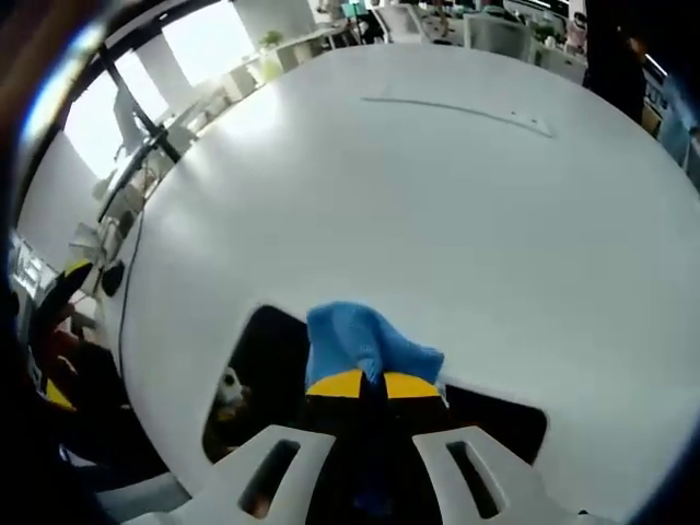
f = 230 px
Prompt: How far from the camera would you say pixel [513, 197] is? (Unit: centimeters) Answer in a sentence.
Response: Pixel [513, 197] appears at a camera distance of 17.1 centimeters.

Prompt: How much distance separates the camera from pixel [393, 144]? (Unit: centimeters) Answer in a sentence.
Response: From the viewpoint of this photo, pixel [393, 144] is 22.9 centimeters away.

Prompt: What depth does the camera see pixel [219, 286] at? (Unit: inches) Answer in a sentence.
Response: Measured from the camera, pixel [219, 286] is 7.6 inches away.

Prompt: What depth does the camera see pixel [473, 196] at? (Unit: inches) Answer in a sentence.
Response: In camera coordinates, pixel [473, 196] has a depth of 7.0 inches.

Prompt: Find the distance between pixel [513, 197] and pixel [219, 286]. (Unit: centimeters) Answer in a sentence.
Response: The real-world distance between pixel [513, 197] and pixel [219, 286] is approximately 28.8 centimeters.

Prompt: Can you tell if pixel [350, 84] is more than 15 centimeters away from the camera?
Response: yes

